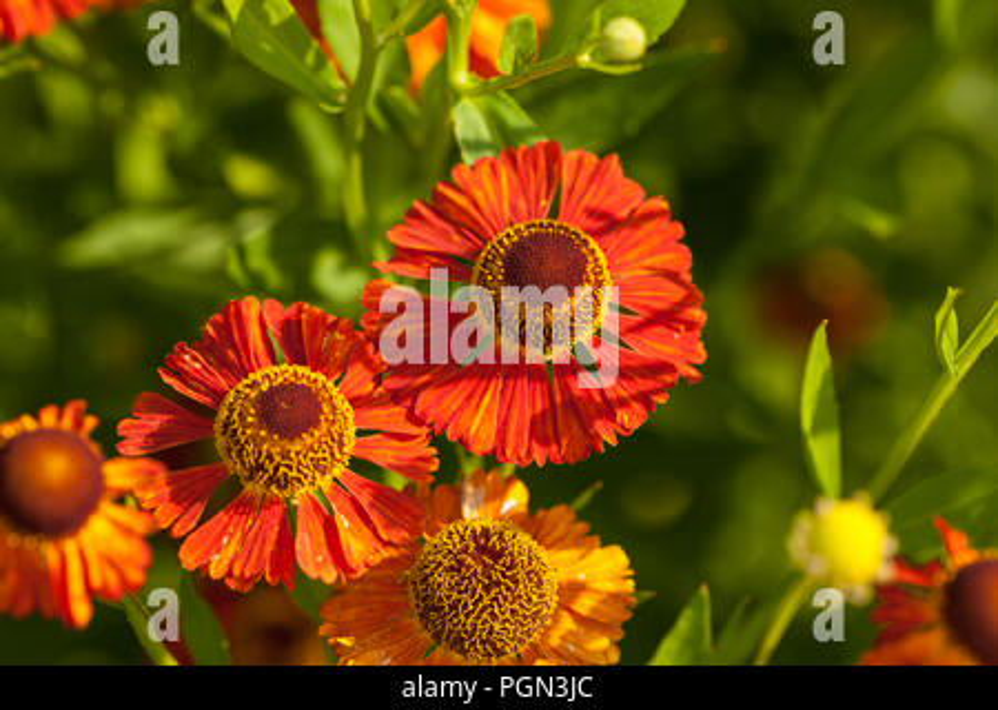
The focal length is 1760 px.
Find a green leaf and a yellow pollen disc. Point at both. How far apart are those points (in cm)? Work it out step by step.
Green leaf: at (821, 416), depth ≈ 24.1 cm
Yellow pollen disc: at (482, 589), depth ≈ 24.3 cm
Gap across the image ≈ 5.2 cm
Depth gap = 24.3 − 24.1 = 0.2 cm
Distance = √(gap across the image² + depth gap²) = √(5.2² + 0.2²) = 5.2 cm
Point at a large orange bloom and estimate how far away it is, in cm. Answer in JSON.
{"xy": [542, 254], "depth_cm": 24.7}
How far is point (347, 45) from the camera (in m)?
0.26
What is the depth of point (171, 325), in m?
0.33
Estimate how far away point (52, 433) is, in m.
0.23
